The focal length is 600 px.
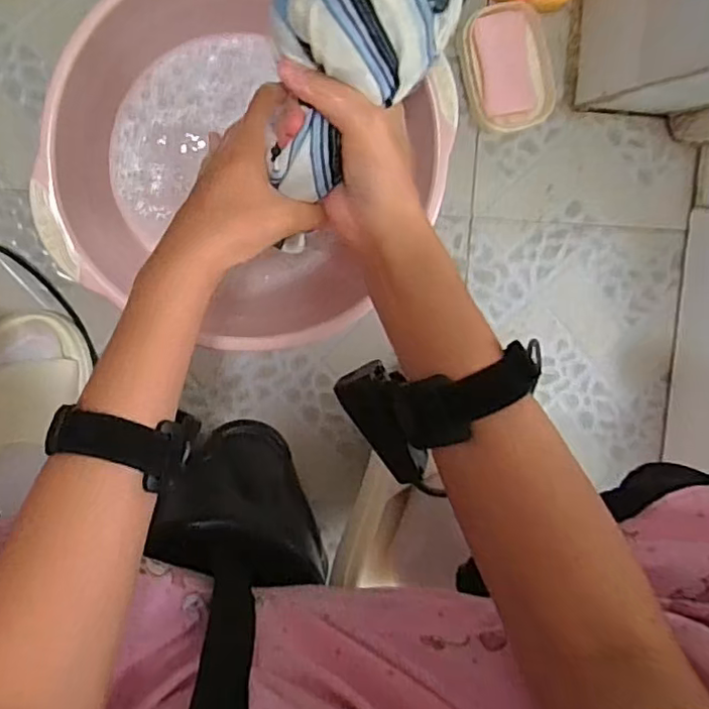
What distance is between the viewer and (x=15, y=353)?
50.4cm

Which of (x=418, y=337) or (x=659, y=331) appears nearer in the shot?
(x=418, y=337)

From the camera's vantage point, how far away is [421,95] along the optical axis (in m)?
0.461

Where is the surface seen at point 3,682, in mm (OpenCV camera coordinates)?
(-137, 126, 235)

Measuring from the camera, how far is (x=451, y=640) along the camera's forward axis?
38.4cm

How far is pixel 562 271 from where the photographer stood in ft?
2.158

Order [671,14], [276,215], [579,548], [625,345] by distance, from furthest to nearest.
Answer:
[625,345] → [671,14] → [276,215] → [579,548]

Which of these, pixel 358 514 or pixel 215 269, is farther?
pixel 358 514

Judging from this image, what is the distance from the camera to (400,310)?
1.110ft

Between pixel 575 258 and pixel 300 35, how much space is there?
448 mm

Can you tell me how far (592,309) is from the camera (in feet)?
2.207

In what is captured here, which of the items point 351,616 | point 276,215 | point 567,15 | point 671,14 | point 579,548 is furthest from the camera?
point 567,15

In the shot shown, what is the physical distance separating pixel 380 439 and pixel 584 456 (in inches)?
16.03

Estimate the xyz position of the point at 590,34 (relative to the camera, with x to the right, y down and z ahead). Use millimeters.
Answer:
(227, -315, 589)

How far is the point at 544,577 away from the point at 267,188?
244 millimetres

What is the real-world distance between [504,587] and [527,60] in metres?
0.482

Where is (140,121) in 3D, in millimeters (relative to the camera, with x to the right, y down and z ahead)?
(-197, -215, 508)

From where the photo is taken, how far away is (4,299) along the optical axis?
51.5cm

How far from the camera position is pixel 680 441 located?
705mm

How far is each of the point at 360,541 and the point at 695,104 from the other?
1.662ft

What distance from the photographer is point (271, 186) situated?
35.1cm

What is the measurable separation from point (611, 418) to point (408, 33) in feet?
1.747
